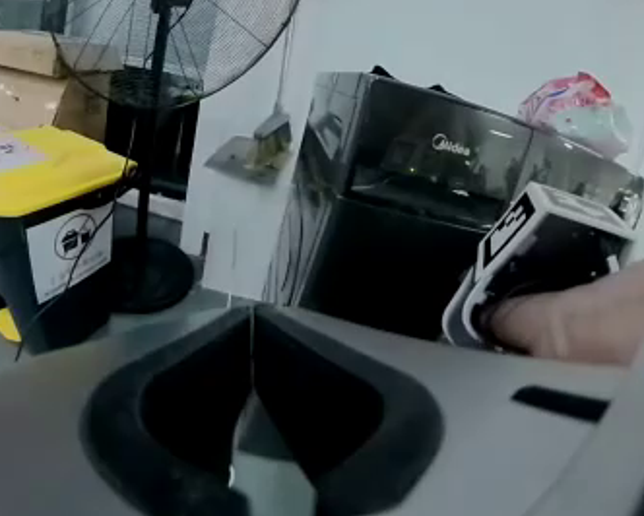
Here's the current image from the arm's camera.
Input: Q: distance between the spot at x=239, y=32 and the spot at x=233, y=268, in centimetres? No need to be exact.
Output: 84
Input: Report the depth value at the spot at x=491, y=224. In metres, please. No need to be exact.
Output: 0.35
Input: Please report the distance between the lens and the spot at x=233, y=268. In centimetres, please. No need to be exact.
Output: 107
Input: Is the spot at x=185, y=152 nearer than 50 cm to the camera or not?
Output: No.
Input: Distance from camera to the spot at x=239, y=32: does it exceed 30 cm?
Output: Yes.
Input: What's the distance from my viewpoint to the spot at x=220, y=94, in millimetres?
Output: 825
